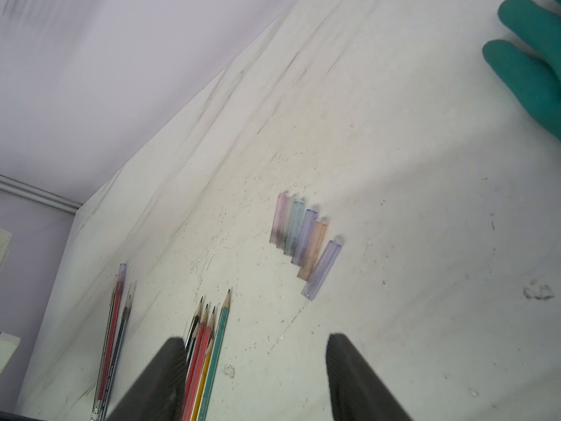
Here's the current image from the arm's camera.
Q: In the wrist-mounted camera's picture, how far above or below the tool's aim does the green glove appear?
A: Up by 6.3 cm.
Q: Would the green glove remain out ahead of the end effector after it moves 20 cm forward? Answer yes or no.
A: No.
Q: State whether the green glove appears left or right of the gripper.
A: Right.
